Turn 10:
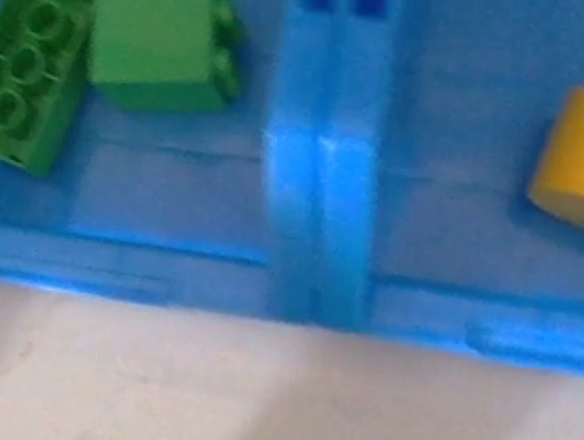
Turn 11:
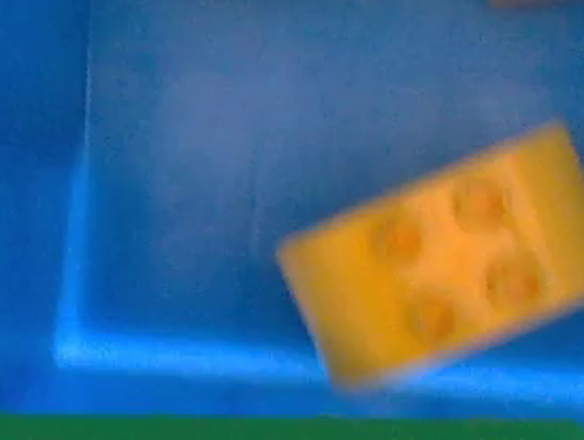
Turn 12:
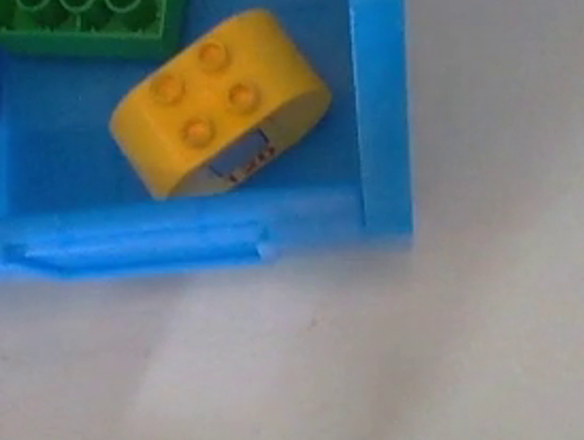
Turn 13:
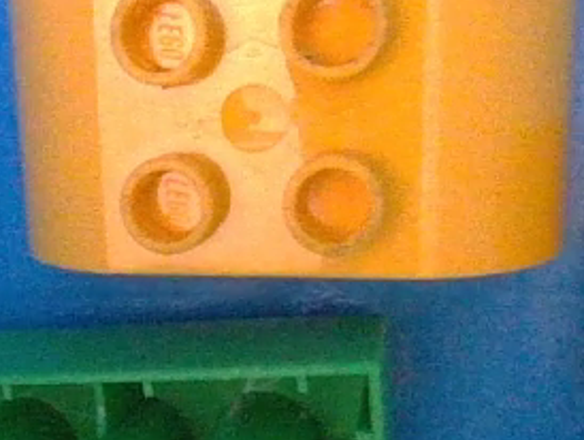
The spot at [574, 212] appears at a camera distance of 9.8 centimetres.
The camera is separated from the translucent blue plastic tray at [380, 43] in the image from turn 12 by 17.4 centimetres.
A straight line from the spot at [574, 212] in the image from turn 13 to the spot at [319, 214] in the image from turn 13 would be 3.2 centimetres long.
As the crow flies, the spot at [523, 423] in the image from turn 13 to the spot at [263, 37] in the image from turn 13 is 5.6 centimetres.
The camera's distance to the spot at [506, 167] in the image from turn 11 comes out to 15.6 centimetres.
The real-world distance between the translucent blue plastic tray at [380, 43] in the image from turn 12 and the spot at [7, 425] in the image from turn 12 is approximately 18.7 centimetres.
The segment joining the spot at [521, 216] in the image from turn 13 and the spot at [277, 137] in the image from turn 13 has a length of 2.5 centimetres.
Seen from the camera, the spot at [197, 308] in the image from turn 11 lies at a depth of 19.7 centimetres.
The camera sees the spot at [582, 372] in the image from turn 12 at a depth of 25.7 centimetres.
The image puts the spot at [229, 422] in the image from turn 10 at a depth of 27.1 centimetres.
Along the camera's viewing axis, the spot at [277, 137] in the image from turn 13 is 8.2 centimetres out.
